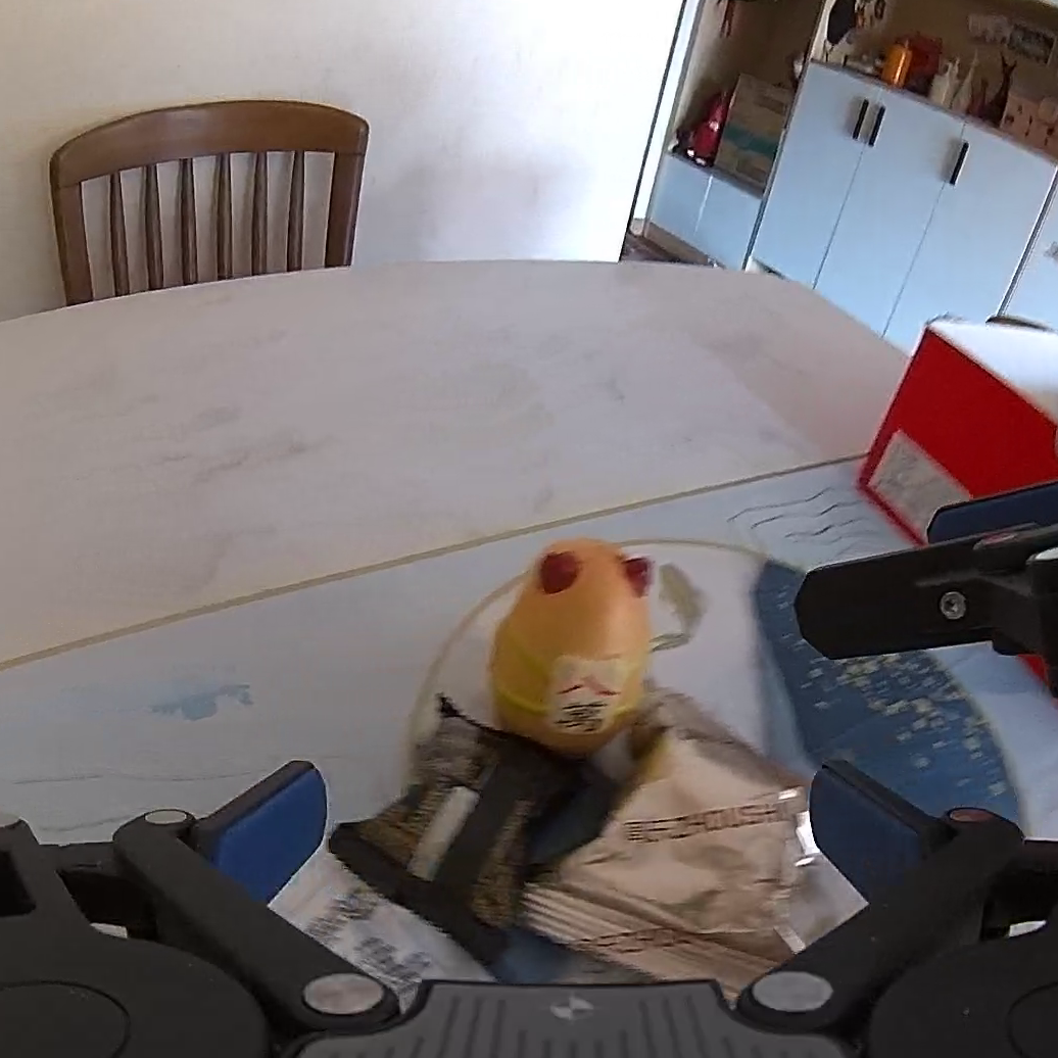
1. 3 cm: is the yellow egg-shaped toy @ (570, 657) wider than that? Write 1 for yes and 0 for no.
1
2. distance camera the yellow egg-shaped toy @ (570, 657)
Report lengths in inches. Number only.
8.3
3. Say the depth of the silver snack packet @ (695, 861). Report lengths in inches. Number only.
7.9
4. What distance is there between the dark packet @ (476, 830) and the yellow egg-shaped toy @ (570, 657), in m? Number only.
0.054
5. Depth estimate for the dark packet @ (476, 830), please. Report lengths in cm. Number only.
19.5
